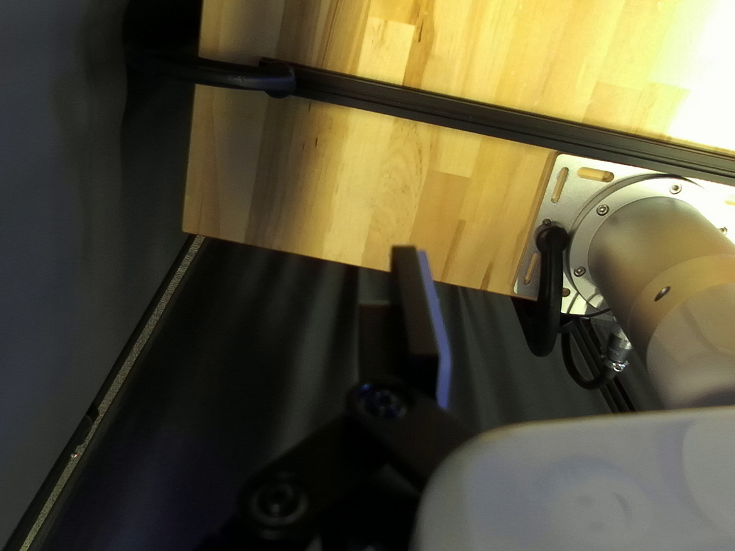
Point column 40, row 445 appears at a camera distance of 64.1 centimeters.
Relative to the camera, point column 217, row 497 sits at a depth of 71.0 centimeters.
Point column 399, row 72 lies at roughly 51.3 centimeters from the camera.
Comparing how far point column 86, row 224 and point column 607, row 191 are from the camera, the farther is point column 86, row 224.
